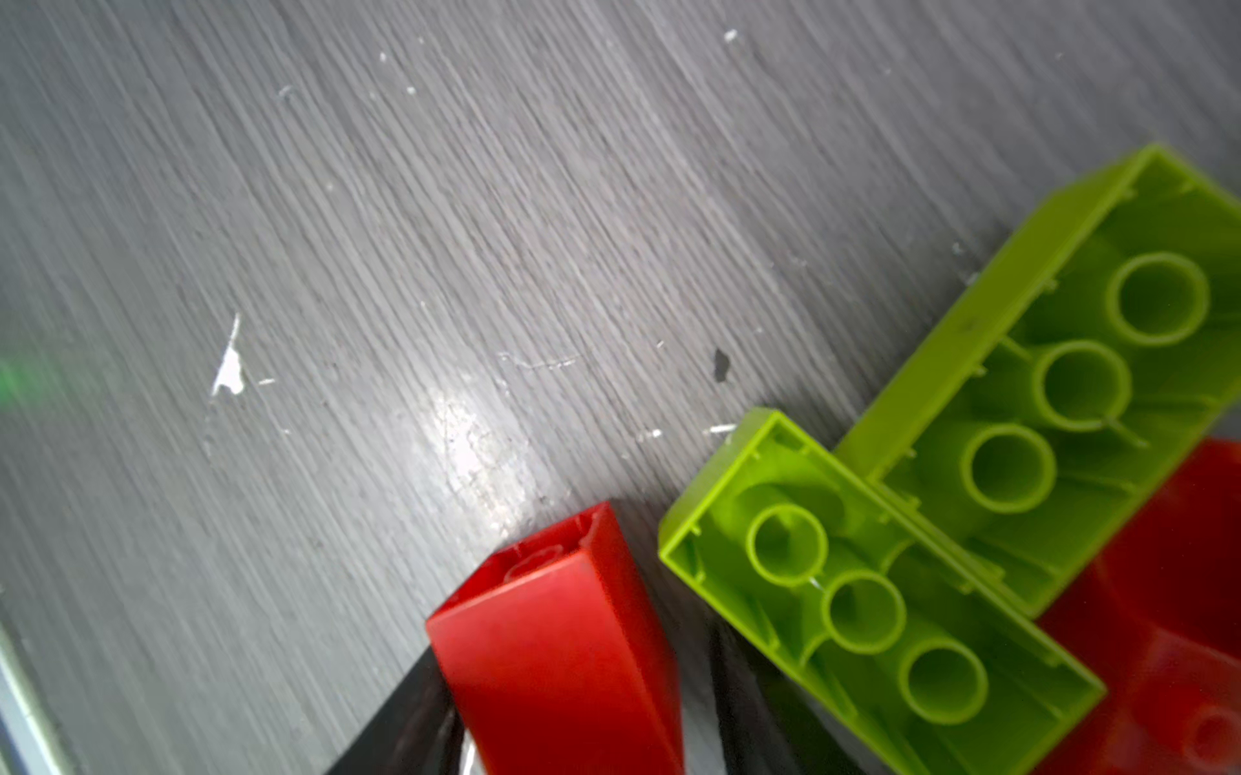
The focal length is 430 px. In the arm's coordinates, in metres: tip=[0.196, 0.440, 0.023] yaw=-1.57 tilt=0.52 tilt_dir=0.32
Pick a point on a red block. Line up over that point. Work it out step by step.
Red block: at (549, 644)
Spot straight below the gripper: (592, 637)
Offset right in the image ≈ -0.002 m
Offset up in the image ≈ 0.012 m
Image right, in the arm's axes = (cos(yaw), sin(yaw)) = (cos(-1.57), sin(-1.57)) = (0.001, -1.000)
Image up, in the arm's axes = (-sin(yaw), cos(yaw)) = (1.000, 0.001)
Move = offset right × image right + offset up × image up = -0.002 × (0.001, -1.000) + 0.012 × (1.000, 0.001) = (0.012, 0.002) m
New position = tip + move = (0.196, 0.440) + (0.012, 0.002) = (0.208, 0.442) m
Length of the move = √(0.012² + 0.002²) = 0.012 m
Already lined up (within 0.02 m)? 0.012 < 0.02, so yes
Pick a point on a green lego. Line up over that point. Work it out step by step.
Green lego: at (859, 606)
Spot straight below the gripper: (592, 637)
Offset right in the image ≈ 0.050 m
Offset up in the image ≈ 0.014 m
Image right, in the arm's axes = (cos(yaw), sin(yaw)) = (cos(-1.57), sin(-1.57)) = (0.001, -1.000)
Image up, in the arm's axes = (-sin(yaw), cos(yaw)) = (1.000, 0.001)
Move = offset right × image right + offset up × image up = 0.050 × (0.001, -1.000) + 0.014 × (1.000, 0.001) = (0.014, -0.050) m
New position = tip + move = (0.196, 0.440) + (0.014, -0.050) = (0.210, 0.390) m
Length of the move = √(0.014² + (-0.050)²) = 0.052 m
Already lined up (within 0.02 m)? 0.052 ≥ 0.02, so no
